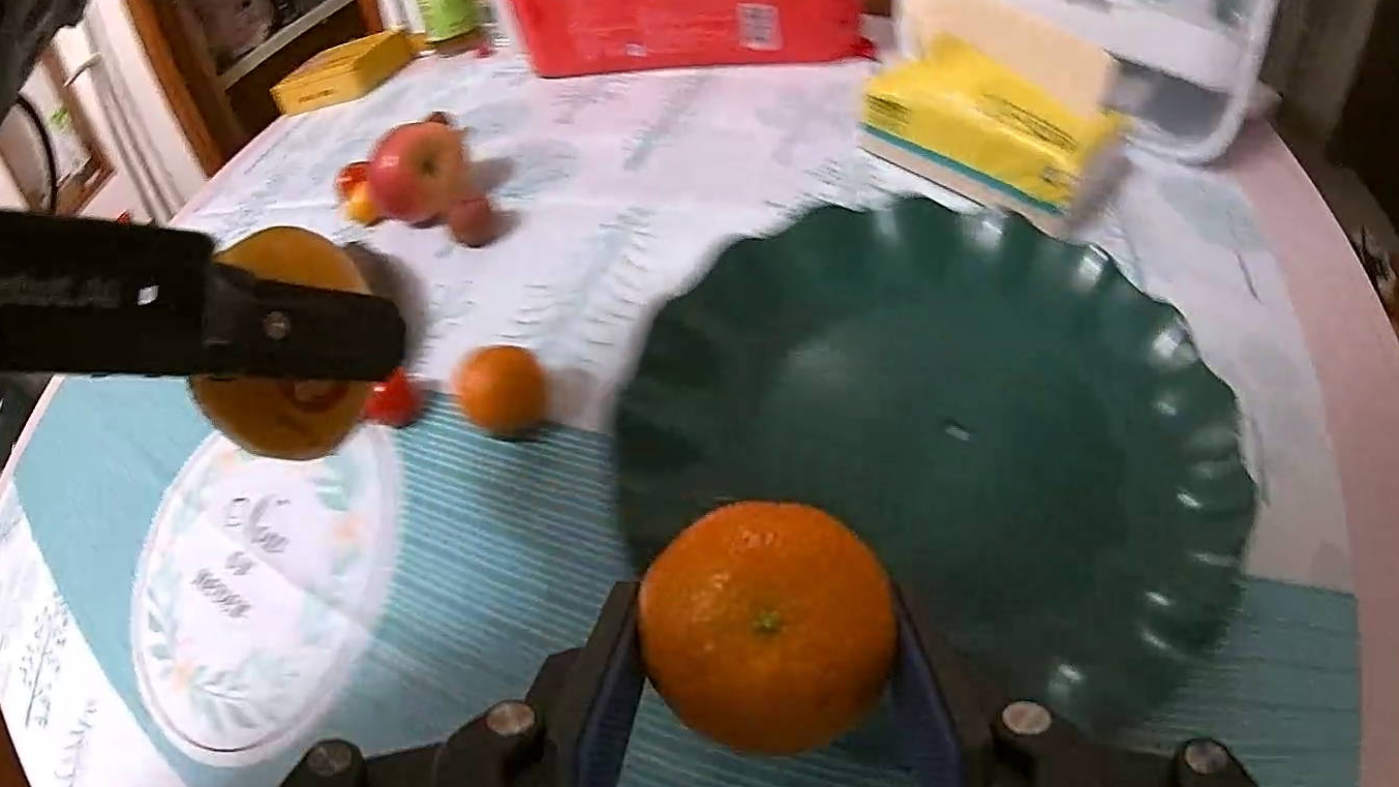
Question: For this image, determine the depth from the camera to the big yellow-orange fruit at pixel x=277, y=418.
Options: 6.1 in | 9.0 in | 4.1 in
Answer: 4.1 in

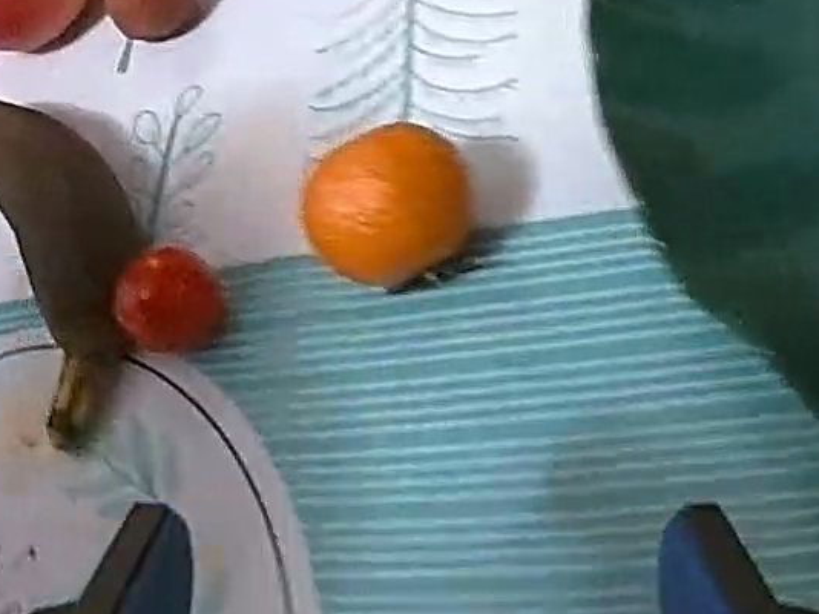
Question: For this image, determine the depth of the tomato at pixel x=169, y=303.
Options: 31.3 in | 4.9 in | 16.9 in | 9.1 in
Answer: 9.1 in

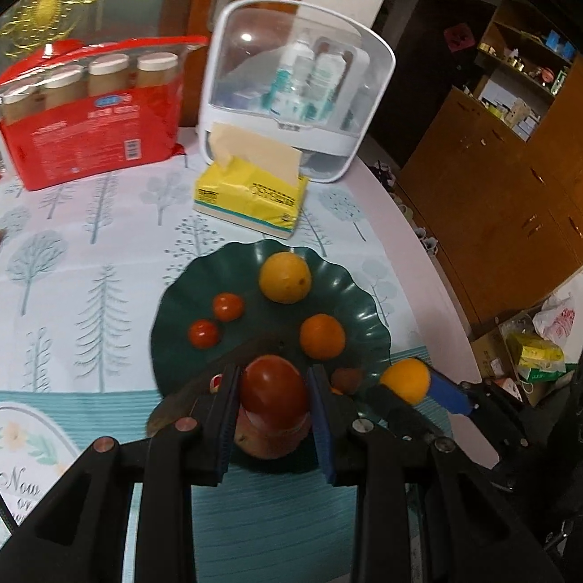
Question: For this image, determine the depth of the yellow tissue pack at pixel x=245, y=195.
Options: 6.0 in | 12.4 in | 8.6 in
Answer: 12.4 in

